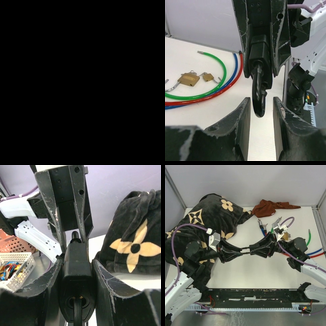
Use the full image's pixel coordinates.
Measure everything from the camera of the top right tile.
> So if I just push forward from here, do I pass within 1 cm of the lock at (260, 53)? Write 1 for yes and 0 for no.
0
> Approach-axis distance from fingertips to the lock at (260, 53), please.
4 cm.
